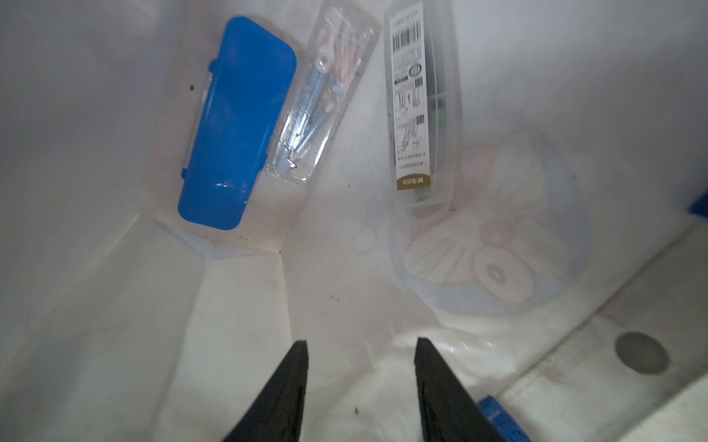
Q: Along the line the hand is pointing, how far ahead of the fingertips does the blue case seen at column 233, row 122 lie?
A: 0.17 m
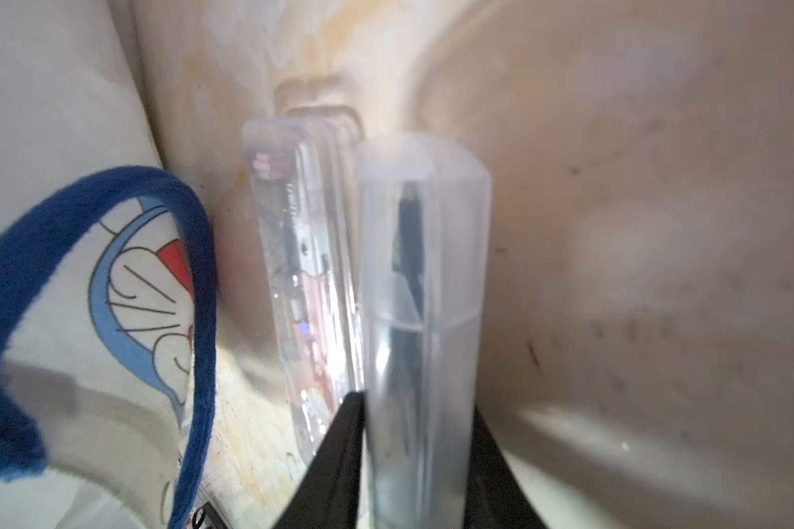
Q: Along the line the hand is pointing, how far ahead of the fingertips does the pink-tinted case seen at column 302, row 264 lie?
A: 0.04 m
